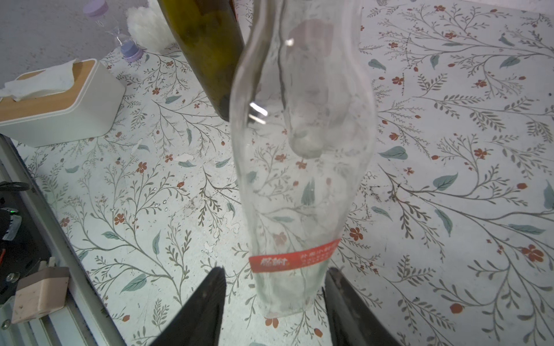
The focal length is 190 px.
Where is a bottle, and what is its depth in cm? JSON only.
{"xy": [202, 23], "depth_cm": 20.2}
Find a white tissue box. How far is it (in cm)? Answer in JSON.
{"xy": [74, 114], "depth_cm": 31.7}
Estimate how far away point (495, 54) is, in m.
0.30
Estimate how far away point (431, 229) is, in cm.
21.6
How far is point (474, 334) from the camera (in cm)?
17.6
